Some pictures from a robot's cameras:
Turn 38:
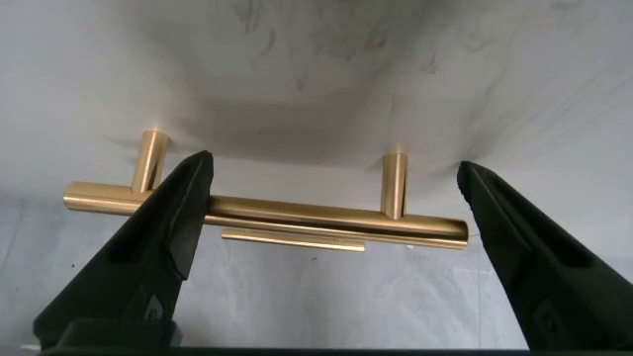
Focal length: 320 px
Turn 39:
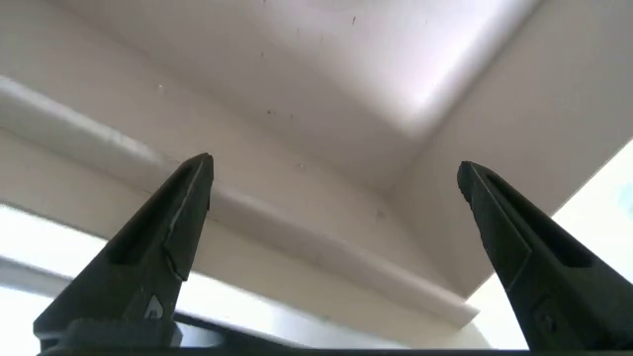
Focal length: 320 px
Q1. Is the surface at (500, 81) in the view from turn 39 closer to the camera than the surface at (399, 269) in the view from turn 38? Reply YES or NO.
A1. YES

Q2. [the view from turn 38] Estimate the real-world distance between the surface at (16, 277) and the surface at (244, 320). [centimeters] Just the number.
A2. 35.2

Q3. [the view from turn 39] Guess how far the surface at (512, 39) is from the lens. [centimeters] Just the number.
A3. 24.5

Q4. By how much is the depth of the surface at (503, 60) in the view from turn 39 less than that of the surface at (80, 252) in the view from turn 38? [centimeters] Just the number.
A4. 24.9

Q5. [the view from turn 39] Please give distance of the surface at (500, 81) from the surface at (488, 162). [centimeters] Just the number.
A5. 6.5

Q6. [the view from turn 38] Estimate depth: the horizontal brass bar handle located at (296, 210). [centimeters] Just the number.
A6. 12.7

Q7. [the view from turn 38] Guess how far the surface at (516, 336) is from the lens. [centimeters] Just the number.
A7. 47.7

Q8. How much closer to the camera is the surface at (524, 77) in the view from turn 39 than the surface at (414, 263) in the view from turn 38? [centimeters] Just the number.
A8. 28.2

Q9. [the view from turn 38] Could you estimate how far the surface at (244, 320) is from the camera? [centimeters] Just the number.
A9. 47.4

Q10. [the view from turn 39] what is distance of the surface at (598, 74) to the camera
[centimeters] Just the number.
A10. 18.0

